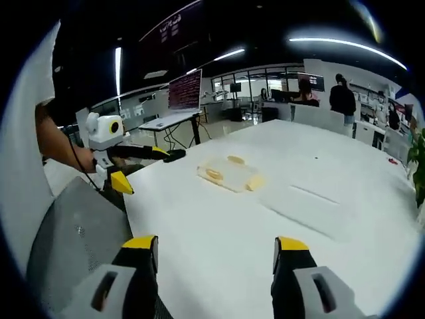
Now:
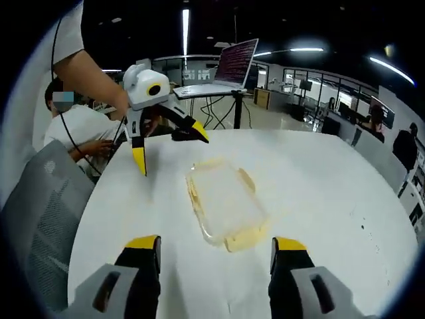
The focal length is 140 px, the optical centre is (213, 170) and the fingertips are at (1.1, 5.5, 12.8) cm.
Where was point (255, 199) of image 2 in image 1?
[246, 167]
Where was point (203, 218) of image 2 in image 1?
[226, 185]
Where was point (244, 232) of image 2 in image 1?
[253, 179]
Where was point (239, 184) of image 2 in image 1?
[232, 165]
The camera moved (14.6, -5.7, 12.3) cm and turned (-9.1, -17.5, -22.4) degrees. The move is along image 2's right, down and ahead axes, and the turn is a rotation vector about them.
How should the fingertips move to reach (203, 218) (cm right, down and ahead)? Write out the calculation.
Same point in image 1: (226, 185)
Lens distortion: small
With the camera's turn undone = (226, 185) rotated by (9.1, 17.5, 22.4) degrees = (268, 176)
Shift in x = 268 - 203 = 65 px
Pixels from centre = 268 - 213 = 55 px
Depth = (focal length * move right - pixels from centre * move ahead) / shift = (140 * 14.6 - 55 * 12.3) / 65 = (2044 - 676.5) / 65 = 1367.5 / 65 = 21.0 cm
Right of the camera ~ -1.5 cm
Down from the camera ~ 7.6 cm
Offset = (right, down, depth) - fingertips = (-1.5, 7.6, 21.0) - (1.1, 5.5, 12.8) = (-2.6, 2.1, 8.2) cm
Would the fingertips close on that exact spot? no
